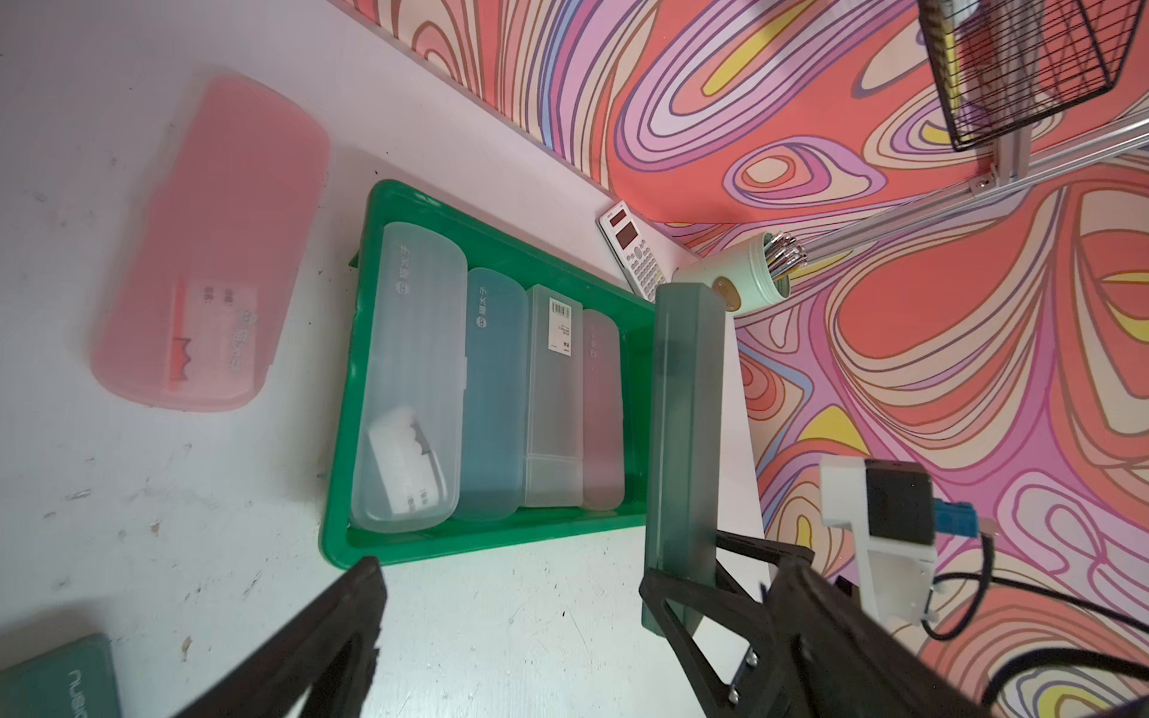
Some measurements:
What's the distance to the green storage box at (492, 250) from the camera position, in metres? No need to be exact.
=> 0.37m
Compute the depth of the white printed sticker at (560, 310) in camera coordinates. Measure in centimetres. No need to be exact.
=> 44cm
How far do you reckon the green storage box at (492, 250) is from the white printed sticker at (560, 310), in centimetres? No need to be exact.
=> 10cm
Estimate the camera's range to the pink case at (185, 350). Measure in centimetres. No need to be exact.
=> 23cm
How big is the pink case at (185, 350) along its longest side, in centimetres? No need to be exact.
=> 22cm
